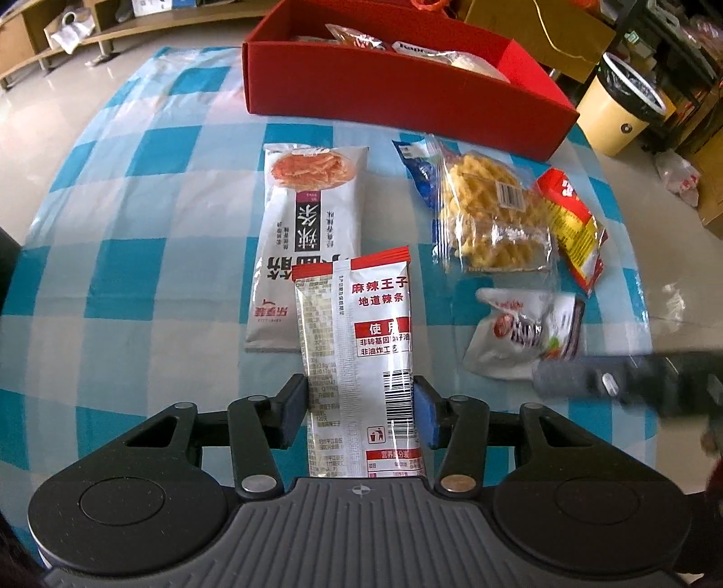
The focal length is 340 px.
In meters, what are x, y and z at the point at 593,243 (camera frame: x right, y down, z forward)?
(0.186, -0.050, 0.222)

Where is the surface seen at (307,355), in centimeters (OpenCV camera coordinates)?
(-2.4, 2.2, 15.0)

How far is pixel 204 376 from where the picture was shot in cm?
16.9

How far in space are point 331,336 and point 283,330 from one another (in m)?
0.039

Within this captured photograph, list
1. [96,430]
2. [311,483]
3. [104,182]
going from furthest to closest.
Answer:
1. [104,182]
2. [96,430]
3. [311,483]

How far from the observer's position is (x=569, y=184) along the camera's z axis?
234 mm

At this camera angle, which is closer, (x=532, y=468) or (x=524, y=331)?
(x=532, y=468)

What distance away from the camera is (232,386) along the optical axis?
170 mm

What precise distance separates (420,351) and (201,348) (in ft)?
0.413

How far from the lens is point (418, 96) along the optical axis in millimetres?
225

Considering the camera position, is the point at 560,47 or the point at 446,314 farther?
the point at 560,47

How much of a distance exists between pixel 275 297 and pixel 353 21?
34.2 cm

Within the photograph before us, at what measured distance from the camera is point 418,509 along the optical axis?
0.053m

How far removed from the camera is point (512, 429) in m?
0.090

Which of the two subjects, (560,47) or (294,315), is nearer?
(294,315)

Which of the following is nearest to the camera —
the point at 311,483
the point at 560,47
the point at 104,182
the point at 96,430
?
the point at 311,483

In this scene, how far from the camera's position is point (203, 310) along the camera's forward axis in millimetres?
180

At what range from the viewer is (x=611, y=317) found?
0.233 metres

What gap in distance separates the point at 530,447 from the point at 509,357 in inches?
5.65

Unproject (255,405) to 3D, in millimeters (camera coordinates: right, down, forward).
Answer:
(-33, 31, 100)

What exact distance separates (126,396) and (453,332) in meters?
0.200

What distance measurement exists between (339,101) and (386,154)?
58 mm

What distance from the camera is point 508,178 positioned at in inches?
7.92
